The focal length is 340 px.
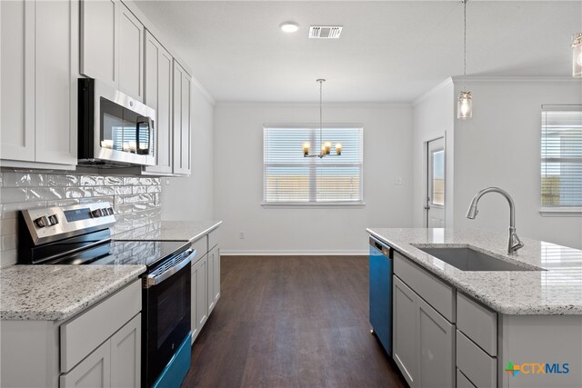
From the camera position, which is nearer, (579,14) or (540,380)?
(540,380)

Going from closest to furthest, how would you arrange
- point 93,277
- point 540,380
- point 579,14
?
point 540,380, point 93,277, point 579,14

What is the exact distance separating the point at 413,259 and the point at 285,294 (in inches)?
92.5

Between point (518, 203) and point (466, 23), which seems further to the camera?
point (518, 203)

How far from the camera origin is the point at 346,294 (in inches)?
156

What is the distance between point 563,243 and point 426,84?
2.96 meters

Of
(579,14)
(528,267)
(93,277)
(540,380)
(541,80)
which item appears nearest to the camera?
(540,380)

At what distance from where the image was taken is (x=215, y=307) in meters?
3.54

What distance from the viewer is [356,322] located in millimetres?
3182

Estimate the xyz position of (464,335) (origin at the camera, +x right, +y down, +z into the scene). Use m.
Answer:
(0.69, 0.57, 1.36)

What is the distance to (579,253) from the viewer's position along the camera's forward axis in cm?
188

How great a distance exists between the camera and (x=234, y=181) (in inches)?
239

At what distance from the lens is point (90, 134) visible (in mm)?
1650

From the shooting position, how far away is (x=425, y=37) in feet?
11.0

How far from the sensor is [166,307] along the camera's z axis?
1834 mm

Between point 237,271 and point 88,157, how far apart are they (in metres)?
3.61

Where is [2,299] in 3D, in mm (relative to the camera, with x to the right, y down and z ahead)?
(-948, 346, 1117)

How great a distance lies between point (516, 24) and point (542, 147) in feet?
7.79

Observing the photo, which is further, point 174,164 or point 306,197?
point 306,197

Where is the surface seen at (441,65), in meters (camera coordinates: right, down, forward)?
(1.84, -1.57, 4.16)

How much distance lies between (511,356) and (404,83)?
442 centimetres

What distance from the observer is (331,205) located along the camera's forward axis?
6.10 m

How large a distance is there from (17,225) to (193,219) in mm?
3215
